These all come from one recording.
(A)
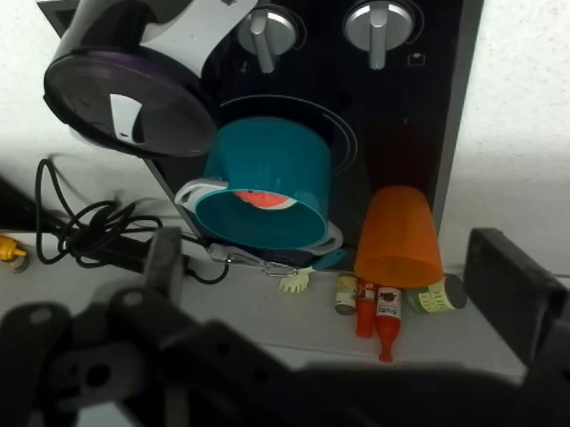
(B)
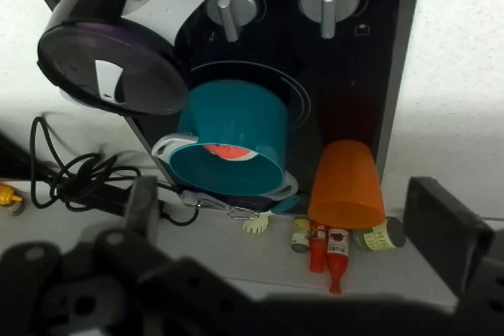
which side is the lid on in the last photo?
Left.
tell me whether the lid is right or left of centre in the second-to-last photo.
Left.
